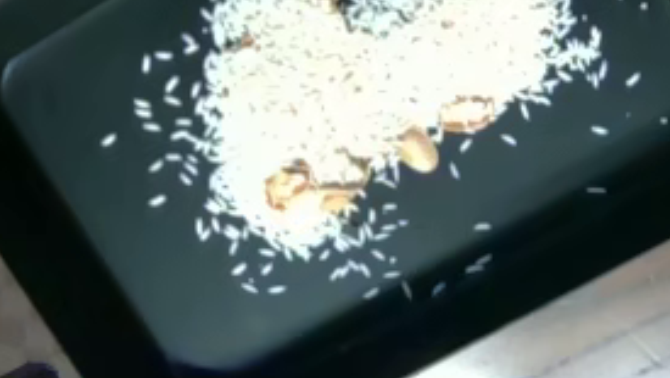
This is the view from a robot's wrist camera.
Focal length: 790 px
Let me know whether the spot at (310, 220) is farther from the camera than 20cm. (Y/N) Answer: Y
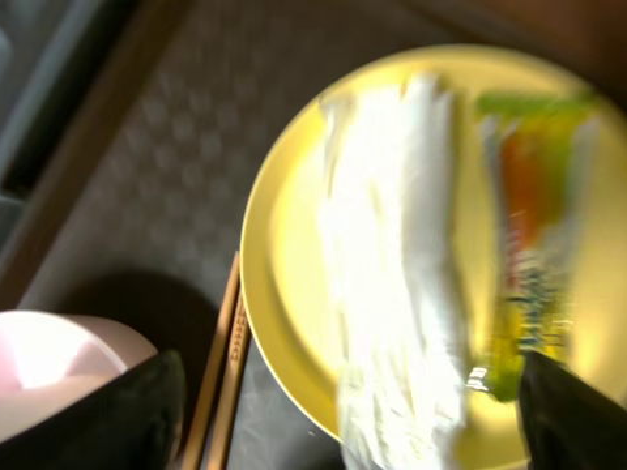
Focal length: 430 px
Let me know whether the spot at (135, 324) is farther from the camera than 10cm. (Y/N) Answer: Y
